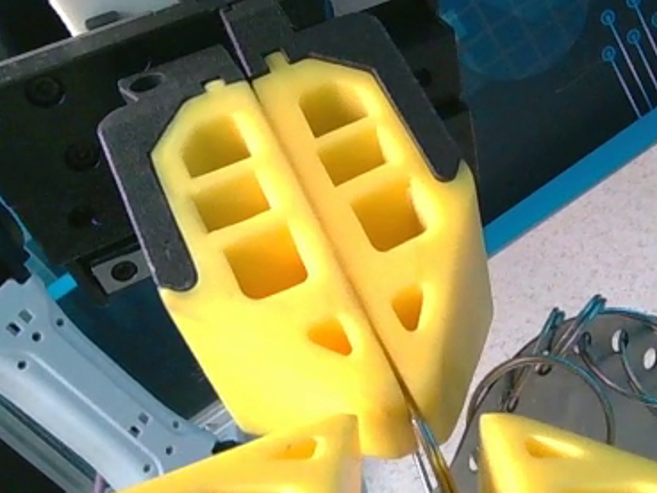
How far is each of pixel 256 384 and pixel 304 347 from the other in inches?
0.43

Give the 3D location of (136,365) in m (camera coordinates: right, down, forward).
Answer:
(-0.225, 0.139, 0.873)

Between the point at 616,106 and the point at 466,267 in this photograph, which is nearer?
the point at 466,267

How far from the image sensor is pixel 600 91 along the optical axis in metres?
0.812

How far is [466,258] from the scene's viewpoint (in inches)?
4.15

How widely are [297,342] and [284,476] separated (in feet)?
0.085

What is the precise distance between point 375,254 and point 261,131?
0.029 metres

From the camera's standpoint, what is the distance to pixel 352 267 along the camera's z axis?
4.09 inches

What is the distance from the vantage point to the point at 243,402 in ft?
0.361

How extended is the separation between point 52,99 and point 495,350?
0.588 meters

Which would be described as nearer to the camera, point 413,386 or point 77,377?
point 413,386

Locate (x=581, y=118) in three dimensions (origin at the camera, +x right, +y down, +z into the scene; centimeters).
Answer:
(31.0, -15.6, 82.2)

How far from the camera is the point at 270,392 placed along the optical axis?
0.104m

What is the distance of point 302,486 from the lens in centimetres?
7.3

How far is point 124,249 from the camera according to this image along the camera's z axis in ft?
0.552

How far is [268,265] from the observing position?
0.109m

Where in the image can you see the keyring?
(620, 368)

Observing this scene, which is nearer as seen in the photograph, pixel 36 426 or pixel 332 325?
pixel 332 325
